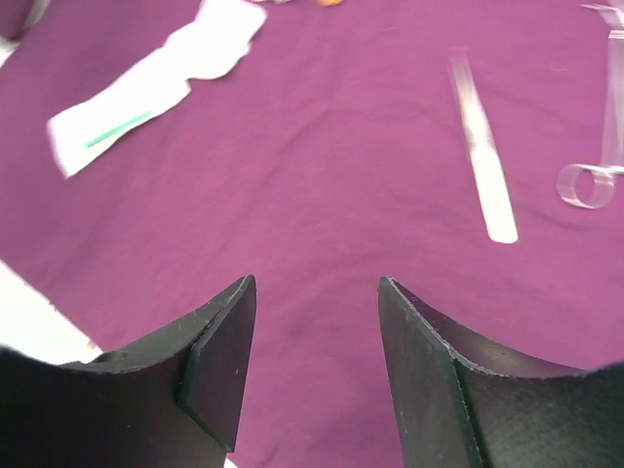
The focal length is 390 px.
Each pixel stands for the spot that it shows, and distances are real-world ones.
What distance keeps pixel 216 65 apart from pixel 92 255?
185 millimetres

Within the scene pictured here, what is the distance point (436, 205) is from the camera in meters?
0.256

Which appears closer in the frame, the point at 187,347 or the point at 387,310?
the point at 187,347

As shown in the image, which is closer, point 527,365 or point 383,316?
point 527,365

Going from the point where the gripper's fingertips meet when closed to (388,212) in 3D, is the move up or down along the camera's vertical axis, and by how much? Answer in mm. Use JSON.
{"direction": "up", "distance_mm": 37}

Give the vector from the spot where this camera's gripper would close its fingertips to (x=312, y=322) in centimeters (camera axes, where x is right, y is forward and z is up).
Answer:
(-0.4, 10.8, -3.7)

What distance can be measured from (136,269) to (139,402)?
267 mm

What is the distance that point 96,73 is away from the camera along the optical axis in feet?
1.132

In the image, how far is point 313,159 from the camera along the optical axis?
11.09 inches

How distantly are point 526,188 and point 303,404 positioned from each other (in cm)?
20.0

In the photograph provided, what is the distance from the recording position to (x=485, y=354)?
0.075 m

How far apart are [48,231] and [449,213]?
323 millimetres

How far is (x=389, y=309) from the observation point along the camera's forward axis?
4.95 inches

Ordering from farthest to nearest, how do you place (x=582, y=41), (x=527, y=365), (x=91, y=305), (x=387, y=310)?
(x=91, y=305)
(x=582, y=41)
(x=387, y=310)
(x=527, y=365)

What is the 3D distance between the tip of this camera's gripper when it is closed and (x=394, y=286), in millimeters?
33

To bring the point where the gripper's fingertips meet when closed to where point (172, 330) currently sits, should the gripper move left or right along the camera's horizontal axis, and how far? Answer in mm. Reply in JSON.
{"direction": "left", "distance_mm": 34}

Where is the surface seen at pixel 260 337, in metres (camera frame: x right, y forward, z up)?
(-0.040, 0.262, -0.067)

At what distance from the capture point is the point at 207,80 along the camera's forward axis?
31.7 centimetres

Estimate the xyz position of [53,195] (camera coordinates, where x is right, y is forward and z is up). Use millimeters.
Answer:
(-231, 328, 39)

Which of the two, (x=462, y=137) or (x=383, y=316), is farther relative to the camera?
(x=462, y=137)

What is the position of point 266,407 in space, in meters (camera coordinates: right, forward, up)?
(-0.035, 0.252, -0.110)

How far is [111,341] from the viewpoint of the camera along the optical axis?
0.287 metres

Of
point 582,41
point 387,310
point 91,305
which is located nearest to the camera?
point 387,310

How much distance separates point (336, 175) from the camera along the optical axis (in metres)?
0.275

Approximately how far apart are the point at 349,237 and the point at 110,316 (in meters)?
0.192

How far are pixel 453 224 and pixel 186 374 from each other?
0.213 meters

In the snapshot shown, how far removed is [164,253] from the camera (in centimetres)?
29.3
